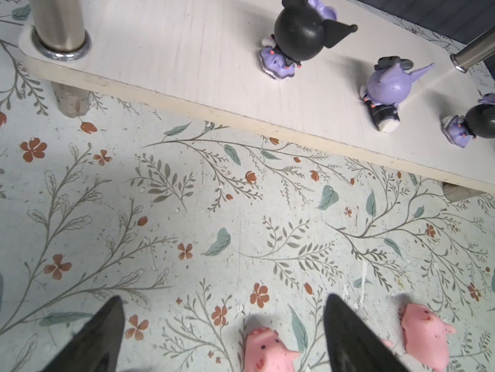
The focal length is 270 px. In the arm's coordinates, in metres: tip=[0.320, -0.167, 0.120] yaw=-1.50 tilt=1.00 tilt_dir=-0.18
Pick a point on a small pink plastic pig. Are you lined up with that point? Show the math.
Small pink plastic pig: at (269, 367)
Going straight down, the gripper lands at: (164, 312)
Offset right in the picture ≈ 0.065 m
Offset up in the picture ≈ -0.029 m
Picture right, in the arm's axes = (cos(yaw), sin(yaw)) = (cos(-1.50), sin(-1.50)) = (0.071, -0.997)
Picture up, in the arm's axes = (-sin(yaw), cos(yaw)) = (0.997, 0.071)
Move = offset right · picture right + offset up · picture up = 0.065 · (0.071, -0.997) + (-0.029) · (0.997, 0.071) = (-0.024, -0.067) m
Goal = tip + move = (0.320, -0.167) + (-0.024, -0.067) = (0.296, -0.234) m
Distance to move = √((-0.024)² + (-0.067)²) = 0.071 m
Lined up (within 0.02 m)? 0.071 ≥ 0.02, so no
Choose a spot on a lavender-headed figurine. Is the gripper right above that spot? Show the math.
Lavender-headed figurine: at (385, 91)
Going straight down, the gripper lands at: (164, 312)
Offset right in the picture ≈ 0.155 m
Offset up in the picture ≈ 0.154 m
Picture right, in the arm's axes = (cos(yaw), sin(yaw)) = (cos(-1.50), sin(-1.50)) = (0.071, -0.997)
Picture up, in the arm's axes = (-sin(yaw), cos(yaw)) = (0.997, 0.071)
Move = offset right · picture right + offset up · picture up = 0.155 · (0.071, -0.997) + 0.154 · (0.997, 0.071) = (0.165, -0.144) m
Goal = tip + move = (0.320, -0.167) + (0.165, -0.144) = (0.485, -0.311) m
Distance to move = √(0.165² + (-0.144)²) = 0.219 m
Lined up (within 0.02 m)? 0.219 ≥ 0.02, so no
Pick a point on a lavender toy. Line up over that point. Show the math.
Lavender toy: at (488, 119)
Going straight down, the gripper lands at: (164, 312)
Offset right in the picture ≈ 0.274 m
Offset up in the picture ≈ 0.149 m
Picture right, in the arm's axes = (cos(yaw), sin(yaw)) = (cos(-1.50), sin(-1.50)) = (0.071, -0.997)
Picture up, in the arm's axes = (-sin(yaw), cos(yaw)) = (0.997, 0.071)
Move = offset right · picture right + offset up · picture up = 0.274 · (0.071, -0.997) + 0.149 · (0.997, 0.071) = (0.168, -0.263) m
Goal = tip + move = (0.320, -0.167) + (0.168, -0.263) = (0.488, -0.430) m
Distance to move = √(0.168² + (-0.263)²) = 0.312 m
Lined up before moving (within 0.02 m)? 0.312 ≥ 0.02, so no
